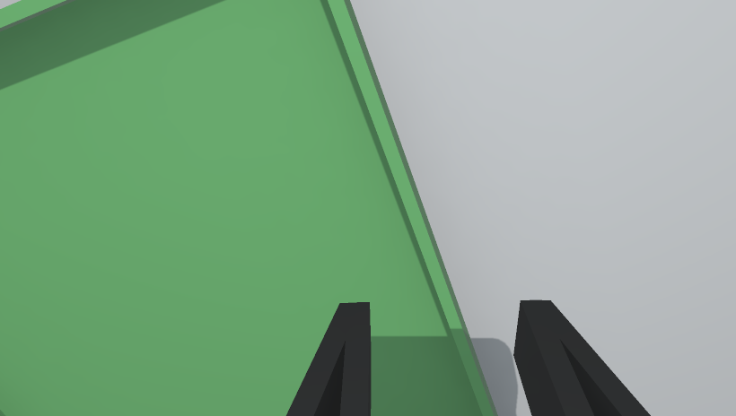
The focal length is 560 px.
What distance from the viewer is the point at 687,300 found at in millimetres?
152

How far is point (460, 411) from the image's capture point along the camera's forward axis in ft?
0.55

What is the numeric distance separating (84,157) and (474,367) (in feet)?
0.35

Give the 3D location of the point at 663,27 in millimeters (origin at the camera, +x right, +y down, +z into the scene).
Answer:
(63, -38, 119)

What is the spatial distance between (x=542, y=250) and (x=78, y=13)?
12.0 centimetres

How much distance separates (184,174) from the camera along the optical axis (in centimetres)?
13.2

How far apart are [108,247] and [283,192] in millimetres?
48

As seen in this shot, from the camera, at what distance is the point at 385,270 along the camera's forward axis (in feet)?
0.47

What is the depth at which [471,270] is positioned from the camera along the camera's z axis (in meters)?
0.15

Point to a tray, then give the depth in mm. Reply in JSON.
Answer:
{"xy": [204, 215], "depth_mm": 137}

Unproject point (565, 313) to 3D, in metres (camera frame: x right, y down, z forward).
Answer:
(0.054, 0.029, 0.154)

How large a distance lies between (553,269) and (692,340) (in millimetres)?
49

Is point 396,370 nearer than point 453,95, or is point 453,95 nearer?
point 453,95

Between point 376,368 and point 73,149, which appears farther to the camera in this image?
point 376,368

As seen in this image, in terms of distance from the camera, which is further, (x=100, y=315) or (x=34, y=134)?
(x=100, y=315)

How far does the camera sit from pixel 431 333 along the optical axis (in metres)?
0.15

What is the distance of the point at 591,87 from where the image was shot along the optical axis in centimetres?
12.5

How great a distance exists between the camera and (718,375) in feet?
0.54
